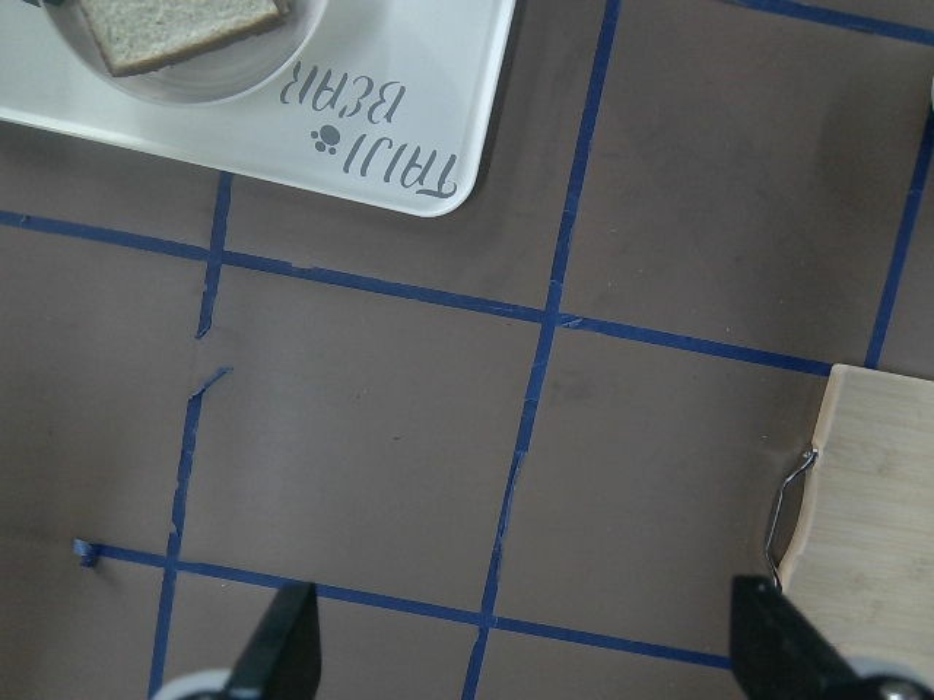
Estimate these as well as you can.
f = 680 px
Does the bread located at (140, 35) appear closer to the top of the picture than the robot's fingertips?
yes

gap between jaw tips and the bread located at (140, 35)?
429 mm

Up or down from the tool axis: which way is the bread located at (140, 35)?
up

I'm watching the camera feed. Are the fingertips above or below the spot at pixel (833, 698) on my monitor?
above

